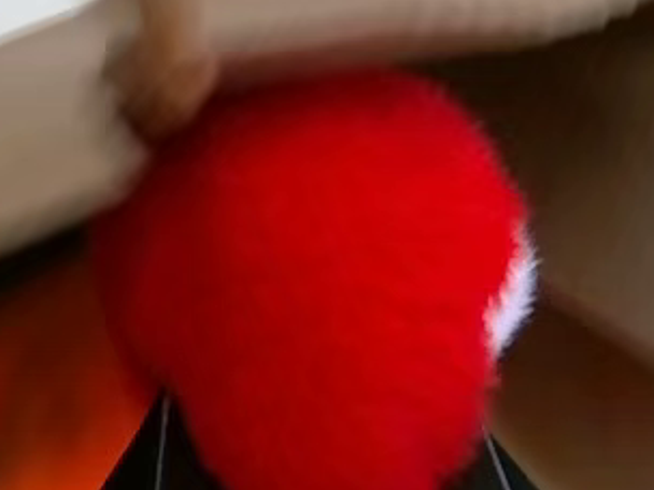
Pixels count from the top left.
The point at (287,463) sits 0.06 m from the camera.
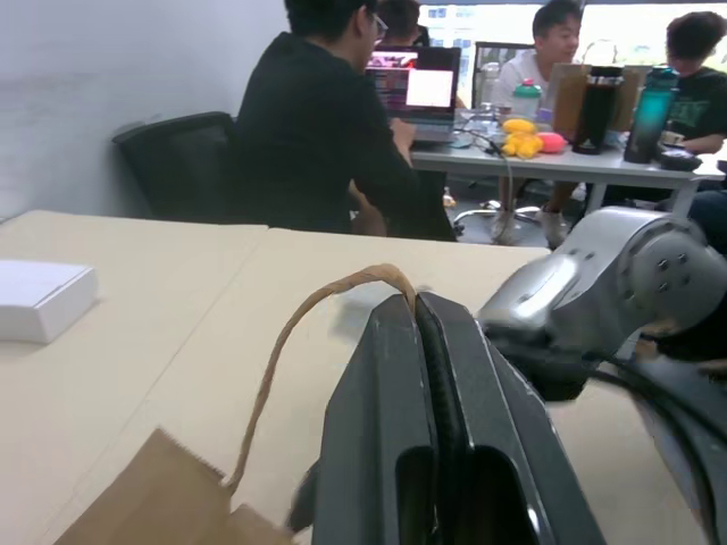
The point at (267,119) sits 0.91 m from the camera.
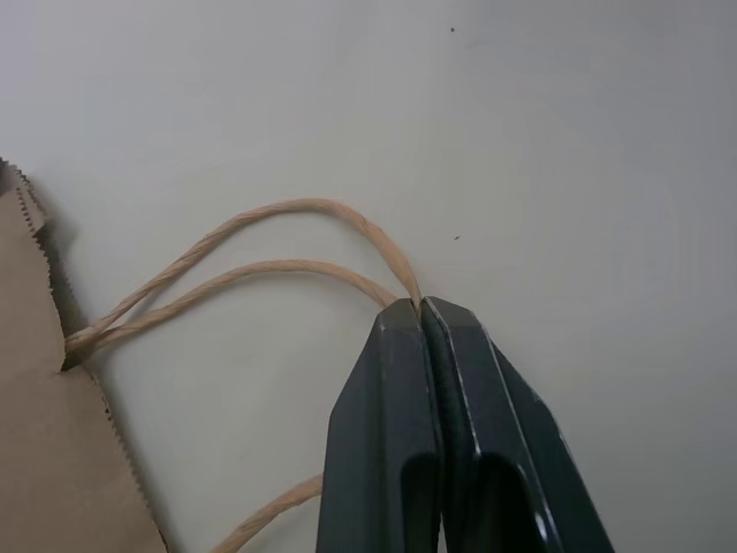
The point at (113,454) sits 0.12 m from the camera.
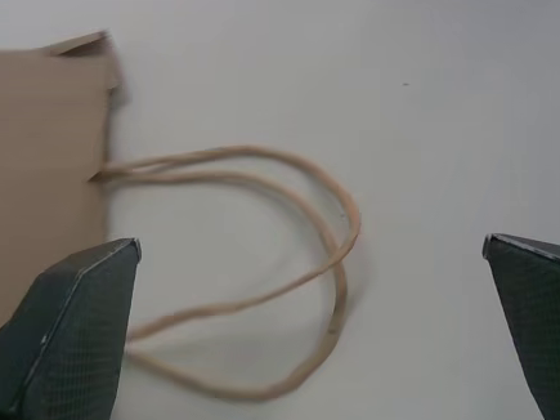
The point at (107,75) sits 0.21 m from the camera.
